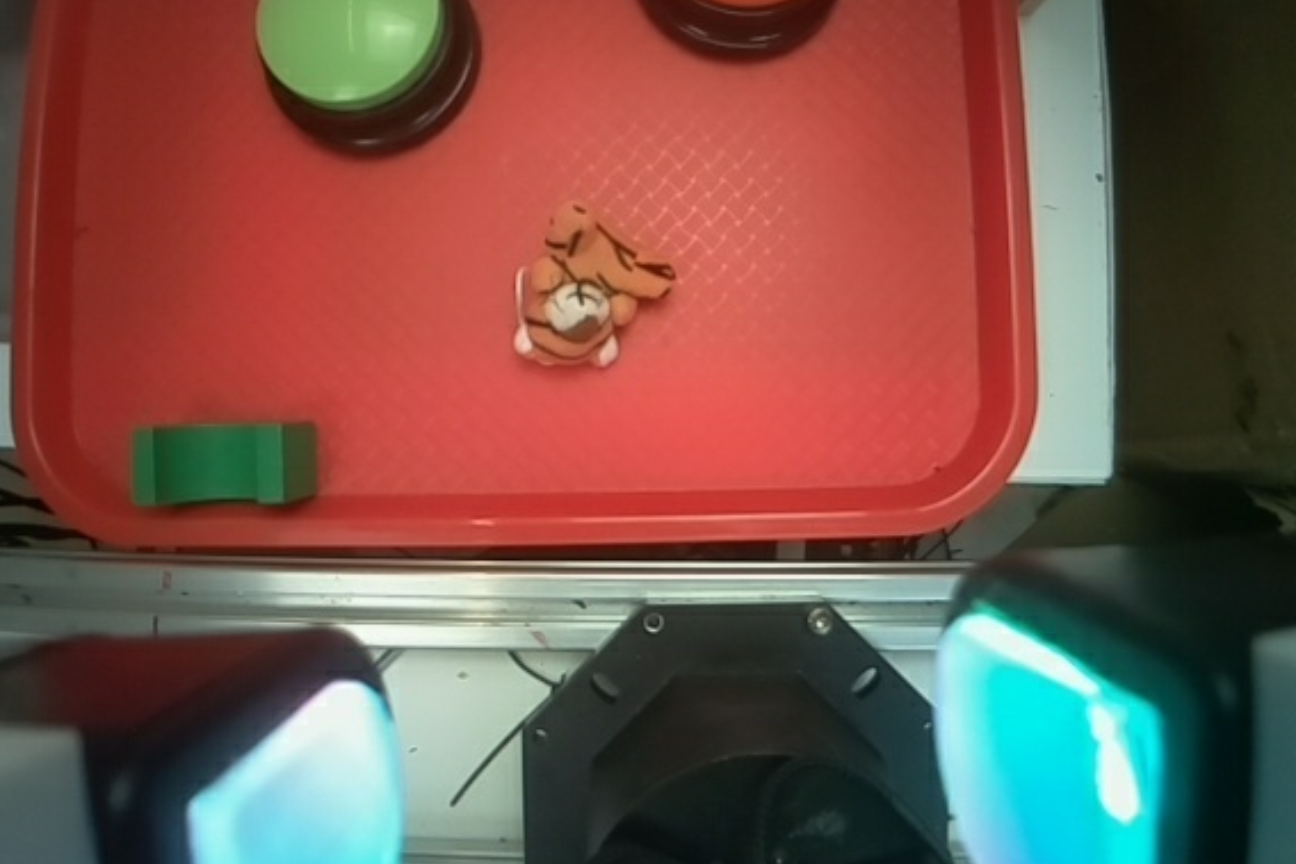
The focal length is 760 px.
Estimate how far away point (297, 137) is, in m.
0.298
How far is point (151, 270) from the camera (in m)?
0.294
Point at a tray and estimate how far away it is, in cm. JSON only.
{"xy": [984, 194], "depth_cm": 30.0}
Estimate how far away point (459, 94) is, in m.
0.293
